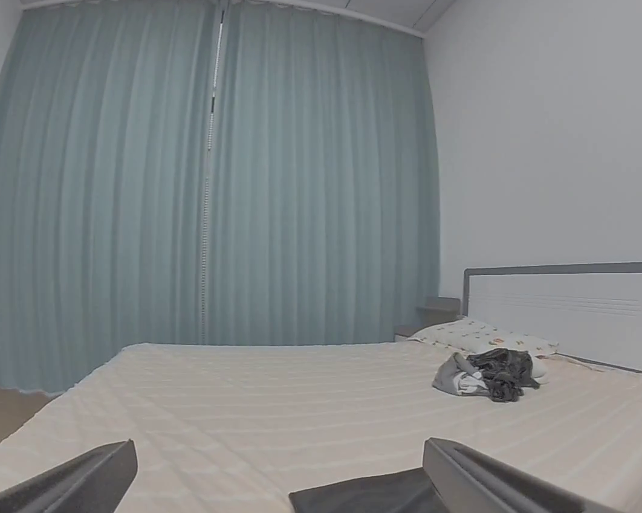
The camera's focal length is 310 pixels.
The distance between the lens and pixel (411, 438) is 0.6 metres.
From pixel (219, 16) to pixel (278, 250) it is 1.8 metres.
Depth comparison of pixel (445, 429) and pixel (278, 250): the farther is pixel (278, 250).
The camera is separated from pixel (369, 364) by 1.3 metres.
